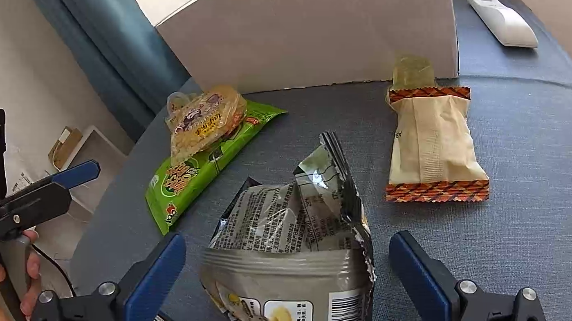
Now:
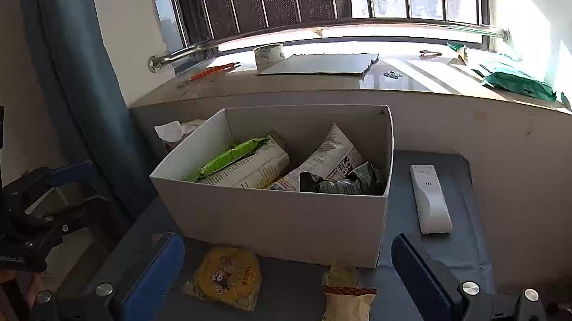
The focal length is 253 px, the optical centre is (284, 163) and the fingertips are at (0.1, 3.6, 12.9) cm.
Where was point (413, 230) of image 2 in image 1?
[491, 45]
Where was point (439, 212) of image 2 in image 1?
[518, 23]
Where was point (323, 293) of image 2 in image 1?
[390, 108]
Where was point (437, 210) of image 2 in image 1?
[515, 21]
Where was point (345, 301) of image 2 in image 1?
[426, 103]
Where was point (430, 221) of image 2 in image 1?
[509, 32]
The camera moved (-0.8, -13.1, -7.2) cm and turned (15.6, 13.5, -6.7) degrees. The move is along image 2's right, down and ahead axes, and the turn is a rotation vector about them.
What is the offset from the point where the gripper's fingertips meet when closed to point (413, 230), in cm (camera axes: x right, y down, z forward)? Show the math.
In image 1: (491, 45)
Lens distortion: too large to triangulate
Depth by eye ≈ 30.1 cm
Right of the camera ≈ 17.3 cm
Down from the camera ≈ 9.1 cm
Offset = (right, down, depth) − fingertips = (17.3, 9.1, 30.1) − (0.1, 3.6, 12.9) = (17.2, 5.5, 17.2) cm
Between the fingers? no
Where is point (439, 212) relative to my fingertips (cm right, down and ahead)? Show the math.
In image 1: (518, 23)
Lens distortion: too large to triangulate
Depth by eye ≈ 28.5 cm
Right of the camera ≈ 20.6 cm
Down from the camera ≈ 6.5 cm
Offset = (right, down, depth) − fingertips = (20.6, 6.5, 28.5) − (0.1, 3.6, 12.9) = (20.5, 2.9, 15.6) cm
Between the fingers? no
